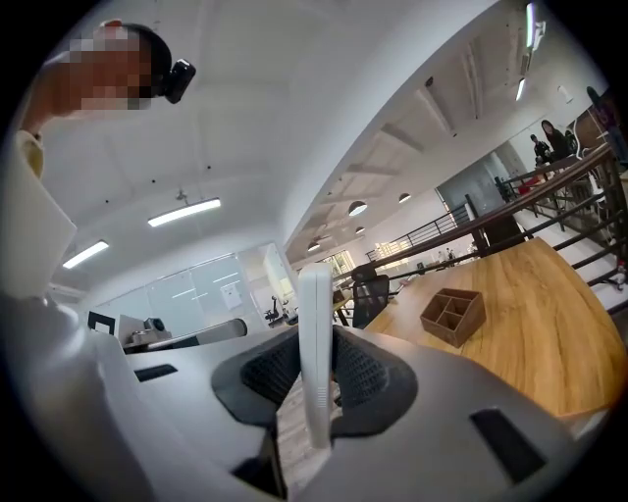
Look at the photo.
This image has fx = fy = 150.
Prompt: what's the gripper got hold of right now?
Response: a slim white object

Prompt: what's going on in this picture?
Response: a gripper holds a slim white object in a bright office-like room, with a wooden table and a small brown organizer to the right and a person wearing a head-mounted device at the upper left.

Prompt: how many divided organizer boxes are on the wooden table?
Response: there's one organizer box on the table.

Prompt: Depth-wise, which is further back, the point at [347, 182] or the point at [253, 302]?
Response: point at [347, 182]

Prompt: What's the camera depth reading for the remote at [314, 324], in m? A rough figure will do. Digits only.
Response: 0.1

